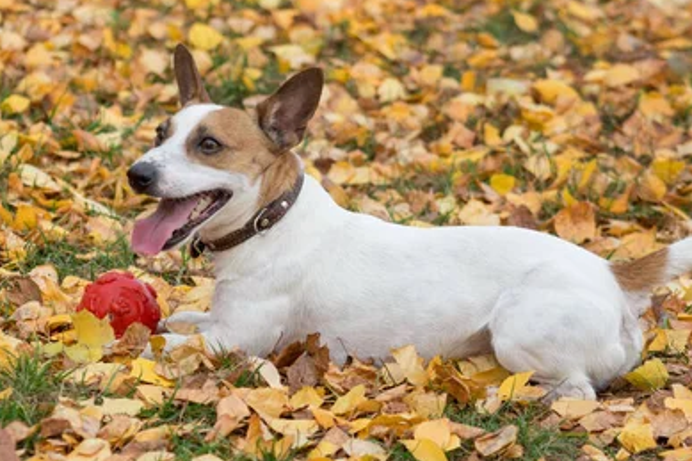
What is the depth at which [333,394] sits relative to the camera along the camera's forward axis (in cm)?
425

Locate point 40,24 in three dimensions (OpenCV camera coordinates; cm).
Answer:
(-178, -120, 754)

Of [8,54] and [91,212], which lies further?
[8,54]

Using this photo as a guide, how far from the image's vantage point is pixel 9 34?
7247 millimetres

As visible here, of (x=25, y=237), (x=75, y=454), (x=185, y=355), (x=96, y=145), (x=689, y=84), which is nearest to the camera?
(x=75, y=454)

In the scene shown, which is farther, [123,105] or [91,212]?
[123,105]

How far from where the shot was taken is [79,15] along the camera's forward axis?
770 cm

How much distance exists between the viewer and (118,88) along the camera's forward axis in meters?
6.95

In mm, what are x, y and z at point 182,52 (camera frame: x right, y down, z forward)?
(-602, -654, 4769)

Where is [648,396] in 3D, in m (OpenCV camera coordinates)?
(1.04, 0.57, 4.47)

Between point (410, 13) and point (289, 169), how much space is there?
4.01 meters

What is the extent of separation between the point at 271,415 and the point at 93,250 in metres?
1.64

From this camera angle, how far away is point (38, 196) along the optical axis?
5.64 meters

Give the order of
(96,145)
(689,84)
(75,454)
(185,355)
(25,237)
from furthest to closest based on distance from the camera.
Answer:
(689,84)
(96,145)
(25,237)
(185,355)
(75,454)

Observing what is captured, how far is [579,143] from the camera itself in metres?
6.66

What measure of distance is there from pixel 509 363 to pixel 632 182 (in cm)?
210

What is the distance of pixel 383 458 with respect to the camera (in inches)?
150

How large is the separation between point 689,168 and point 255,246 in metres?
2.87

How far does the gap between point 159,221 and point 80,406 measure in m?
0.76

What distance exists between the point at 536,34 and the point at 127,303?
14.2ft

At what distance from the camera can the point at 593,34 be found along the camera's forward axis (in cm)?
797

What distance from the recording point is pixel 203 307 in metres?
5.02

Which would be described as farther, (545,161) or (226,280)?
(545,161)
